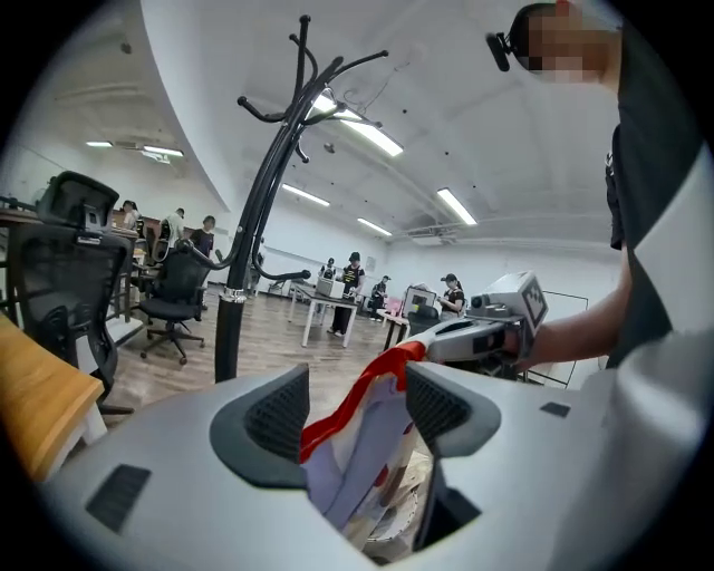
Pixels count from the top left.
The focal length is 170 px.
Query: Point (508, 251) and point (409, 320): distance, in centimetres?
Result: 343.4 cm.
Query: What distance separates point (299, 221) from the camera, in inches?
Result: 191.6 in.
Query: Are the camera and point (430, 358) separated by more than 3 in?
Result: Yes.
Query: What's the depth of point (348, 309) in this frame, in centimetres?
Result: 308.5 cm.
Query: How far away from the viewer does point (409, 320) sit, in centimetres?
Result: 195.2 cm.
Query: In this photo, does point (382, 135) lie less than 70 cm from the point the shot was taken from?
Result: No.
